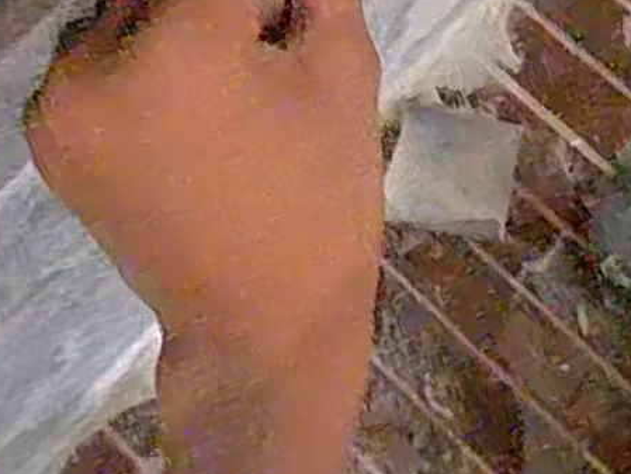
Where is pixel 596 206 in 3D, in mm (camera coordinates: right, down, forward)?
(147, -16, 435)

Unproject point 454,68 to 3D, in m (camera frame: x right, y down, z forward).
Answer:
(0.076, -0.092, 0.460)

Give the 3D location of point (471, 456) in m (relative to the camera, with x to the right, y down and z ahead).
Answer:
(0.078, 0.109, 0.430)

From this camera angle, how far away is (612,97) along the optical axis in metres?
0.446

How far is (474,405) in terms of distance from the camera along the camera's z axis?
17.07 inches

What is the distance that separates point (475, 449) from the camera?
16.94 inches

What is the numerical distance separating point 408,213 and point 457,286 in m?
0.046

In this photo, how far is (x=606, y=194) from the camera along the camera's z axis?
0.434 m

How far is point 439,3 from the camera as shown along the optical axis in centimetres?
46.4

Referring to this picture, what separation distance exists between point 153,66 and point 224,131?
0.073ft

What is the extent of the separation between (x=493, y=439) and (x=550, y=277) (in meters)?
0.085

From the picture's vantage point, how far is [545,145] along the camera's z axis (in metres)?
0.443

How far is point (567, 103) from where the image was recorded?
450 millimetres

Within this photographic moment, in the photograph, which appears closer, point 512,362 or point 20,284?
point 20,284

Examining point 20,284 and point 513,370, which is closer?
point 20,284

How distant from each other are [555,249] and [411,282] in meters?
0.077

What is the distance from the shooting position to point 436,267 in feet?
1.454

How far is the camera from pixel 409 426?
0.436m

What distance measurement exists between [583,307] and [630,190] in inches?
2.60

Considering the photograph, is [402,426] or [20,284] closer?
[20,284]

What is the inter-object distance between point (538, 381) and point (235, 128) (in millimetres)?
272
